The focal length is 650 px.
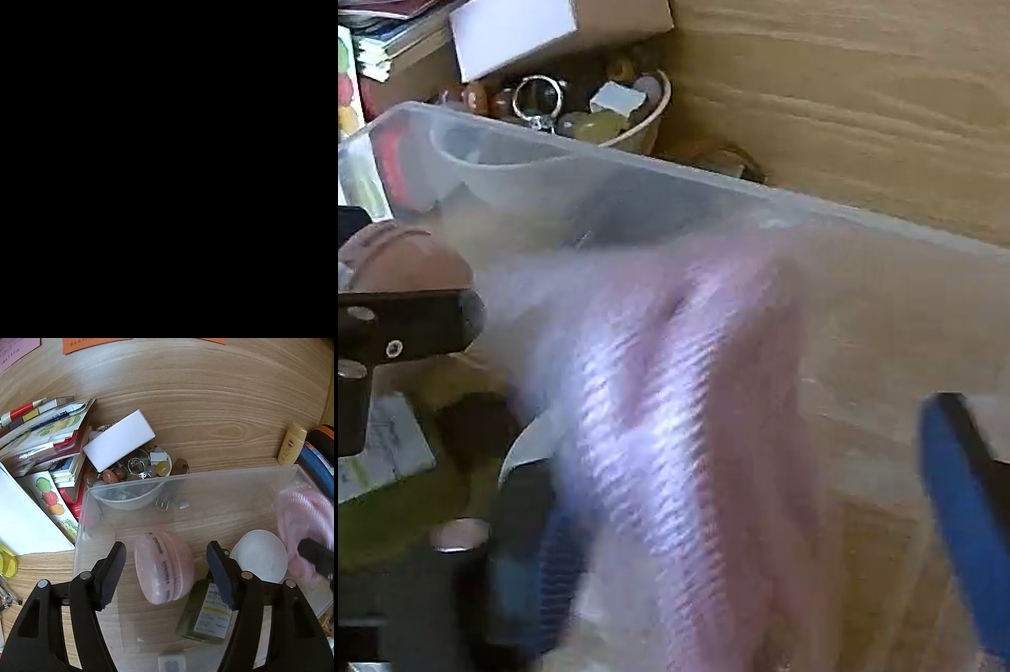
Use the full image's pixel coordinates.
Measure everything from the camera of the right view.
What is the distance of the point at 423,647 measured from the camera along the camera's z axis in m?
0.066

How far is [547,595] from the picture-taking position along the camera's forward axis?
80 millimetres

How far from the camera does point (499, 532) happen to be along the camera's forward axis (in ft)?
0.285

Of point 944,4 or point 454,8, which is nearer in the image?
point 944,4

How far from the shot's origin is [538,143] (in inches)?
8.45

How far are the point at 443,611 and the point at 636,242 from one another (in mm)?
170

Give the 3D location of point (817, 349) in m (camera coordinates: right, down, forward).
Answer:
(0.047, 0.005, 0.212)

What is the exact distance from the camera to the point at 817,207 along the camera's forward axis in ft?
0.570

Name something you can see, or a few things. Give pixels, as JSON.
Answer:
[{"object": "clear bag", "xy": [704, 423]}]

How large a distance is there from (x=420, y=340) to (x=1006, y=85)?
0.774ft

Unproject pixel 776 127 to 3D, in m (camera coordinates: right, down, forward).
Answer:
(0.048, -0.098, 0.295)

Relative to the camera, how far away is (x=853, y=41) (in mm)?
248

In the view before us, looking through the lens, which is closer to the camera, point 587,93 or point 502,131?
point 502,131

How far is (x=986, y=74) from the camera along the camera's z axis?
0.750 ft

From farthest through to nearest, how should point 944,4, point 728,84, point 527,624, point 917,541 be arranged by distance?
1. point 728,84
2. point 944,4
3. point 917,541
4. point 527,624

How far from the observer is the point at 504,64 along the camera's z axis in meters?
0.248

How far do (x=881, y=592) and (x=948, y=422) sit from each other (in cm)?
9.1

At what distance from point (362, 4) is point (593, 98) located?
112 mm
